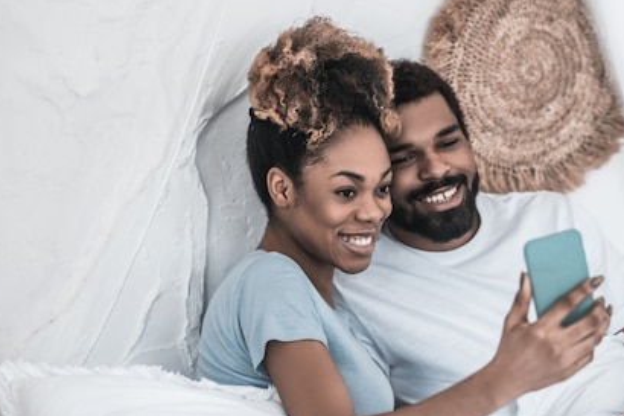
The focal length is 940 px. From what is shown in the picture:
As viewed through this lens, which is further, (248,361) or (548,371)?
(248,361)

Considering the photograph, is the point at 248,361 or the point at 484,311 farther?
the point at 484,311

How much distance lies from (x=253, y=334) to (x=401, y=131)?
0.49 meters

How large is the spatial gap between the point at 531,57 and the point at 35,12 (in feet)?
3.83

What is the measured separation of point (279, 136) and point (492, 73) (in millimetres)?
779

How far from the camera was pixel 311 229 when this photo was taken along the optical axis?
1.31m

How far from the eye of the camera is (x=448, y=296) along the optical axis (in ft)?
5.05

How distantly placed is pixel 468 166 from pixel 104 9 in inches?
28.0

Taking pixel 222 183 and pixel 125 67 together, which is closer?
pixel 125 67

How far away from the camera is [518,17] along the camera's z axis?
1.92 m

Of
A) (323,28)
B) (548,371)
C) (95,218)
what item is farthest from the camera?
(323,28)

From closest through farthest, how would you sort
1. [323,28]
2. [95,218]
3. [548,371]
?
1. [548,371]
2. [95,218]
3. [323,28]

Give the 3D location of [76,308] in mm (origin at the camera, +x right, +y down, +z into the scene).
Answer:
(-288, 123, 1169)

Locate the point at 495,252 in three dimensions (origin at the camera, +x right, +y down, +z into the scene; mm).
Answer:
(315, 76, 1610)

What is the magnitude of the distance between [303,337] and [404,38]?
0.91m

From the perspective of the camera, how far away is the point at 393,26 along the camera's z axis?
185 centimetres

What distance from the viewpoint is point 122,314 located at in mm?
1320

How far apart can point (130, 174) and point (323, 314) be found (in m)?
0.30

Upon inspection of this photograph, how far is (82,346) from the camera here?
1.21 meters

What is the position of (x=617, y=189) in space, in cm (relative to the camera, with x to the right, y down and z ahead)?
(64, -4, 195)

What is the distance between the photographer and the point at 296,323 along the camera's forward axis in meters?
1.14

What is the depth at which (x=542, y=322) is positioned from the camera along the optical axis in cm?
96

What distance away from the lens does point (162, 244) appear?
4.61 feet
